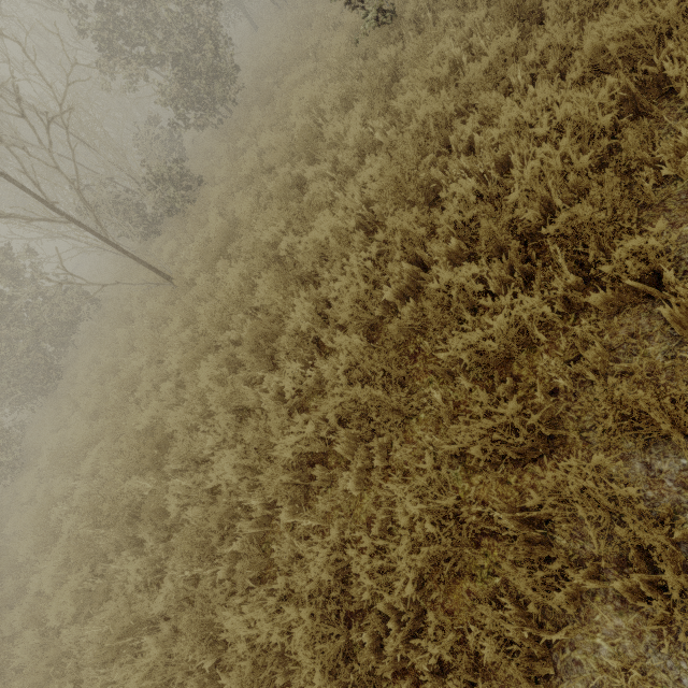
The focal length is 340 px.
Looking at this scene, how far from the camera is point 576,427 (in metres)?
2.50

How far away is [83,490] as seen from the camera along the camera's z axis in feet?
24.9

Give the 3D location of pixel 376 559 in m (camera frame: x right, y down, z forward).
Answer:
(0.27, 1.75, 2.80)

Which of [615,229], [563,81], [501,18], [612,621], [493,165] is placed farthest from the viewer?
[501,18]

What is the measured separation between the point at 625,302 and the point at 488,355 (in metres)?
1.05

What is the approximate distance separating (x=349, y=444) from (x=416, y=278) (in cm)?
208

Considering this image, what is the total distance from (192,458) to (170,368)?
2872 millimetres

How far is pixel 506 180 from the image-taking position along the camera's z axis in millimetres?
3430

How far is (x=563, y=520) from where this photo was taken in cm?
228

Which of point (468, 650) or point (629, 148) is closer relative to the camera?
point (468, 650)

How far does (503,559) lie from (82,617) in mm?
6512

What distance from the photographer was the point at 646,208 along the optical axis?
281cm

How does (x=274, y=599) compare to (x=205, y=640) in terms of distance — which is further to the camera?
(x=205, y=640)

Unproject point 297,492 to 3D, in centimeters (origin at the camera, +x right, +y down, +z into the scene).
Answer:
(-51, 163, 378)

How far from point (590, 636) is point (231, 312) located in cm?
587

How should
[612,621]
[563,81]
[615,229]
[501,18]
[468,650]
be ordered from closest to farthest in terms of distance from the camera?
[612,621] < [468,650] < [615,229] < [563,81] < [501,18]

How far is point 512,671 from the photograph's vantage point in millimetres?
1875

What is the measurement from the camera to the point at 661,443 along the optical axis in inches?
83.4

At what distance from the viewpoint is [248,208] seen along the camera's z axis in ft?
25.9

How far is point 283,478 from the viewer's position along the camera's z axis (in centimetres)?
355

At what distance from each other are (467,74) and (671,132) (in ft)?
9.74

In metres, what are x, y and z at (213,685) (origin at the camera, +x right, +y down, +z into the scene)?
(-1.36, 3.55, 3.58)

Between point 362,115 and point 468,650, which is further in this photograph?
point 362,115
